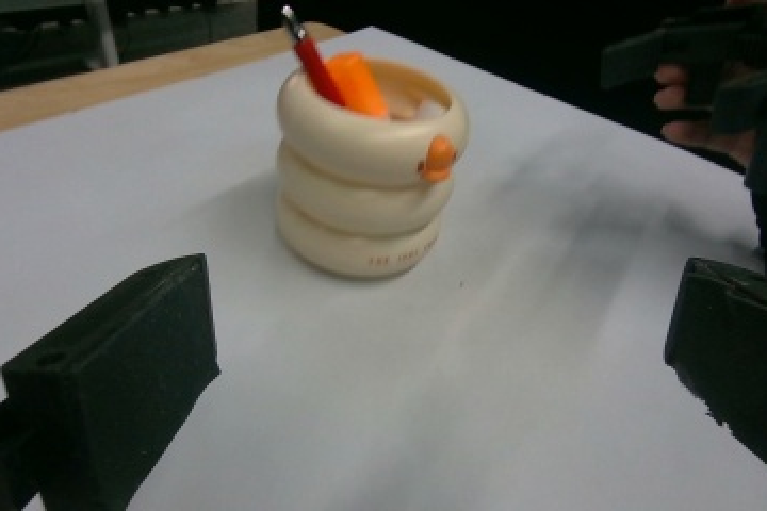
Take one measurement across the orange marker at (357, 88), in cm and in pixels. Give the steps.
Physical size ≈ 2.0 cm
Edges: (343, 95), (374, 80)
Apparent size = √((374 − 343)² + (95 − 80)²) = 34 px
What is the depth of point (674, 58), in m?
0.29
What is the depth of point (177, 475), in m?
0.18
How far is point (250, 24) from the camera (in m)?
2.24
